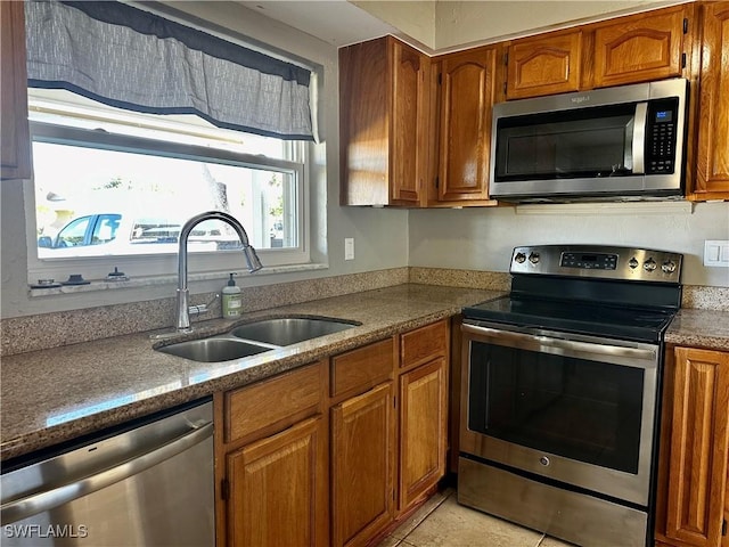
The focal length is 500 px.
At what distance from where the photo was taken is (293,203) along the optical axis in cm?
239

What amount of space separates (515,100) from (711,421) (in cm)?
152

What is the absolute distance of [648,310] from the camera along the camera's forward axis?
2.17 metres

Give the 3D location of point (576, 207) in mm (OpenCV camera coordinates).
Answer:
(1059, -326, 2471)

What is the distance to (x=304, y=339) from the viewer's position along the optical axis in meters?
2.03

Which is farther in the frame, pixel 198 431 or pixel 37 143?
pixel 37 143

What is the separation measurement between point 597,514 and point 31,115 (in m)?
2.41

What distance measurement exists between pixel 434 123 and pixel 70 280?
183cm

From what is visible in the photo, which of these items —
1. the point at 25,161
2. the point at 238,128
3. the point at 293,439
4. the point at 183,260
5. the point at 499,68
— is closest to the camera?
the point at 25,161

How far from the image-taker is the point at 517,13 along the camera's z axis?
91.3 inches

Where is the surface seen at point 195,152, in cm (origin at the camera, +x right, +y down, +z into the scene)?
(-66, -47, 193)

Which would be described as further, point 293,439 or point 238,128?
point 238,128

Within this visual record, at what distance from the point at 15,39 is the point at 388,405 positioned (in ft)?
5.01

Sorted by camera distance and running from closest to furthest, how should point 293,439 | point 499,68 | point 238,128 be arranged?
point 293,439 < point 238,128 < point 499,68

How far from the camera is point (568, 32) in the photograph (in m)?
2.18

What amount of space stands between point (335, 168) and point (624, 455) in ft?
5.72

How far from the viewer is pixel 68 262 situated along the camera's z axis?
5.17ft

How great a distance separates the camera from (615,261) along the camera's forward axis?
7.53 feet

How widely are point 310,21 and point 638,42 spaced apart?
4.44 feet

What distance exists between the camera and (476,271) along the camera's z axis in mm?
2799

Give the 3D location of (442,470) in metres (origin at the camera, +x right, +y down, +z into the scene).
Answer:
(0.36, 0.90, 2.27)

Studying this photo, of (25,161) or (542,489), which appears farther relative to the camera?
(542,489)

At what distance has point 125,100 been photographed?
1.62 meters
